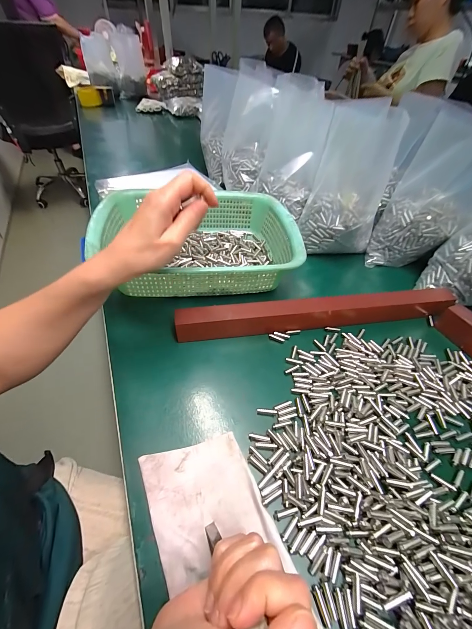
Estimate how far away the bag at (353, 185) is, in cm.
44.8
